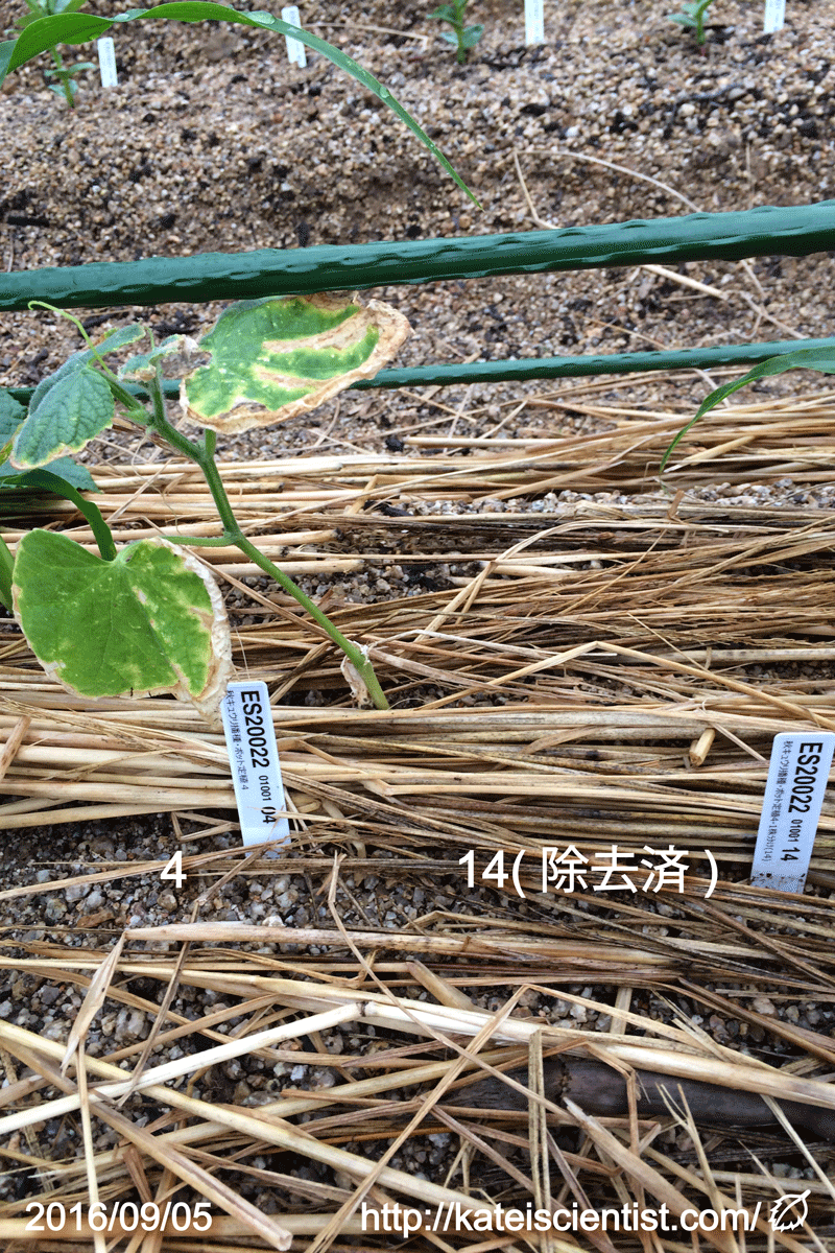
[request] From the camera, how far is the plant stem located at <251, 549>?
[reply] The camera is separated from the plant stem located at <251, 549> by 44.4 centimeters.
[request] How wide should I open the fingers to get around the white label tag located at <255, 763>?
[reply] The physical width of the white label tag located at <255, 763> comes out to 1.9 centimeters.
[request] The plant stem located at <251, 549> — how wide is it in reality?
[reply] The true width of the plant stem located at <251, 549> is 0.5 centimeters.
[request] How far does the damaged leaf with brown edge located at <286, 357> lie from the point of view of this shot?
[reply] Seen from the camera, the damaged leaf with brown edge located at <286, 357> lies at a depth of 41.2 centimeters.
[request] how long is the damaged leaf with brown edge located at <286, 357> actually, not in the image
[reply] At full length, the damaged leaf with brown edge located at <286, 357> measures close to 8.6 centimeters.
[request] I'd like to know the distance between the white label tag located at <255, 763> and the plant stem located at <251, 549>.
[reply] The white label tag located at <255, 763> and the plant stem located at <251, 549> sit about 9.7 centimeters from each other.
